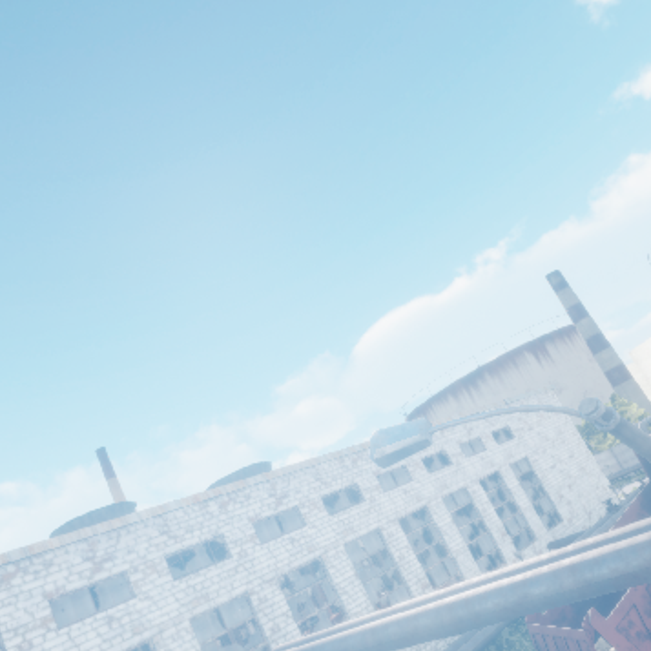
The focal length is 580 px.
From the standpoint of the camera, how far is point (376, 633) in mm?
9928

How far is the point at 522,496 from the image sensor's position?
39.1 m

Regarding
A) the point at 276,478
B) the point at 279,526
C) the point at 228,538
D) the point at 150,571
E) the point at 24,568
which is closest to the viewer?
the point at 24,568

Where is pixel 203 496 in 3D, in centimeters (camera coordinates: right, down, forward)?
(-514, 739, 2326)

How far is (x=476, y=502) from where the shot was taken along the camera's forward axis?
3551 cm

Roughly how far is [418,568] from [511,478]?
13233 mm

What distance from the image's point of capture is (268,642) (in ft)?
70.5

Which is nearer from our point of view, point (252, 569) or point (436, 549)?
point (252, 569)

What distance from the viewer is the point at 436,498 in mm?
33256

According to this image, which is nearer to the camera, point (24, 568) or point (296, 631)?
point (24, 568)

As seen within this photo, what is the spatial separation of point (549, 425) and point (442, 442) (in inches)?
598

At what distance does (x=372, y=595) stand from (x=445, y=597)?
125ft

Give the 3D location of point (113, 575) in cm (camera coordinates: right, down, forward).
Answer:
(-763, 914, 1938)

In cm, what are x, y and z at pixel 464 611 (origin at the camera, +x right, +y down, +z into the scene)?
(218, 461, 876)

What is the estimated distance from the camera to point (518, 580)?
8304 mm

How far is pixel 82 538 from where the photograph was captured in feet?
62.9

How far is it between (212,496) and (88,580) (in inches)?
242

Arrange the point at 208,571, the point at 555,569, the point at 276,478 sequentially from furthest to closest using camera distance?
the point at 276,478 > the point at 208,571 > the point at 555,569

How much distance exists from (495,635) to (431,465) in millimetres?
25486

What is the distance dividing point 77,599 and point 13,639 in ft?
57.9

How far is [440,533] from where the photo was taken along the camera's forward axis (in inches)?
1252

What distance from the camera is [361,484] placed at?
30061 mm

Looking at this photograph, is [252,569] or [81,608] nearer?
[252,569]
